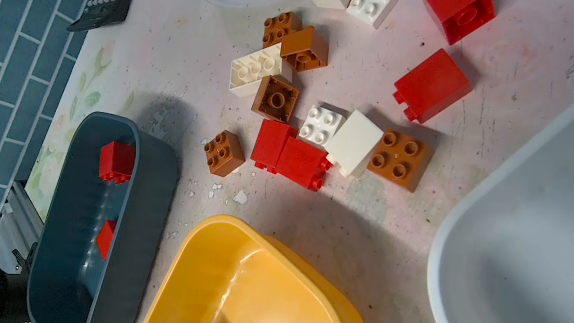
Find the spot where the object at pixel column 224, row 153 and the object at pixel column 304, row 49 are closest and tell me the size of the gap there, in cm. 8 cm
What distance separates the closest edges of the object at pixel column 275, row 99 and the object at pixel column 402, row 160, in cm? 10 cm
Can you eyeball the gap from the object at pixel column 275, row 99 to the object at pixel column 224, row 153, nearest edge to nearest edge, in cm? 4 cm
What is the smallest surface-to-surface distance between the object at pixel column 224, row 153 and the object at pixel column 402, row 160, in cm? 13 cm
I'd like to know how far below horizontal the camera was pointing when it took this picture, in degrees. 54°
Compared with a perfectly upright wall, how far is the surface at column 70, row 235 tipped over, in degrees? 8°
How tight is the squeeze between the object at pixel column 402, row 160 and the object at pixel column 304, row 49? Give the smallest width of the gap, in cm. 9 cm
